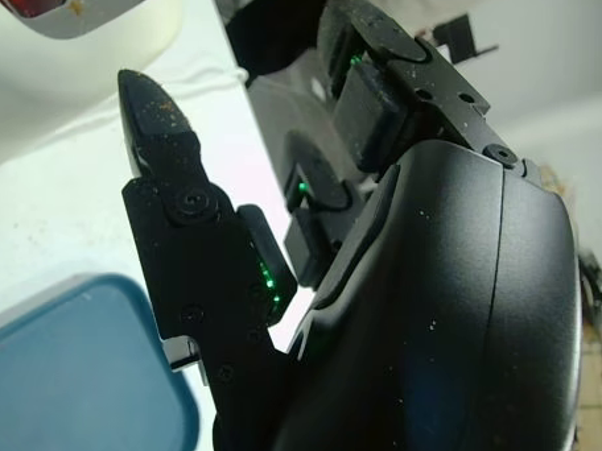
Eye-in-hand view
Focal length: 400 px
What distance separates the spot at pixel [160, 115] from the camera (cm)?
It's roughly 9.5 centimeters from the lens.
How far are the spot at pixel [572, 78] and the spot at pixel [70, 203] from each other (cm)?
I'd say 360.4 centimeters.
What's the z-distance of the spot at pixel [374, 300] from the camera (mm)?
I'd say 64 millimeters.
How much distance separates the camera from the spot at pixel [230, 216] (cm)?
8.2 centimeters.
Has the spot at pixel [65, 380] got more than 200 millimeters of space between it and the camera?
Yes.
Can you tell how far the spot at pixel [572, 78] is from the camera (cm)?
Estimated at 295.5 centimeters.
